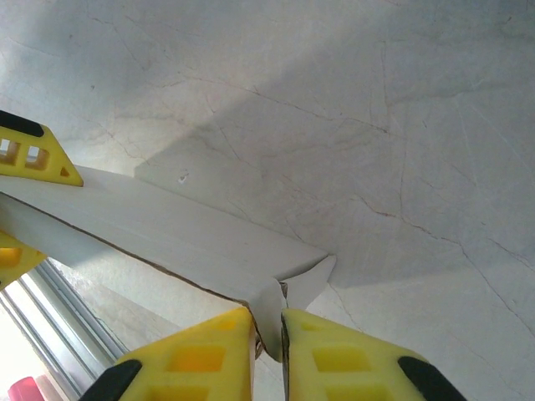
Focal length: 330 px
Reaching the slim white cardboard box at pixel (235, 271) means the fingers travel 1.1 cm left, 0.6 cm up and 1.7 cm forward.
